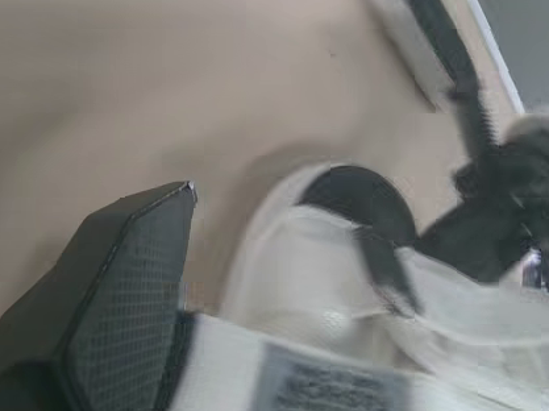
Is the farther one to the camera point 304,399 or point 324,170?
point 324,170

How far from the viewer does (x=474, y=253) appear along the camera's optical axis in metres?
0.197

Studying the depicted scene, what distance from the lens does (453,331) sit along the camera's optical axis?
0.469ft

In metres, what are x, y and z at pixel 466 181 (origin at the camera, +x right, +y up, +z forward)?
(0.087, 0.011, 0.228)

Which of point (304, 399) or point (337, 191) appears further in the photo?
point (337, 191)

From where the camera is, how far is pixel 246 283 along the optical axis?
144 millimetres

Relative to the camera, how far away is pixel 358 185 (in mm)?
210

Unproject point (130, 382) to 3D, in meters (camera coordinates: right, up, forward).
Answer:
(-0.019, -0.024, 0.074)

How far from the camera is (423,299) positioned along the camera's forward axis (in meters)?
0.147

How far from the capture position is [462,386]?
0.468 feet

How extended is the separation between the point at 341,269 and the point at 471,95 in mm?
114

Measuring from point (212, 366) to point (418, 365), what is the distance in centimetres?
6.3

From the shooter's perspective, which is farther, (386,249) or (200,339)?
(386,249)

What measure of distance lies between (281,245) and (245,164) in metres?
0.060

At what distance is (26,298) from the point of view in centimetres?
6.9

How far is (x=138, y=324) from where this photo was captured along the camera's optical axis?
0.077 meters

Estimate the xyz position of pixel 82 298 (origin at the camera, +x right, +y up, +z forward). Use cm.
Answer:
(-2.3, -1.1, 6.5)

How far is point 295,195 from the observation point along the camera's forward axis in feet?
0.574
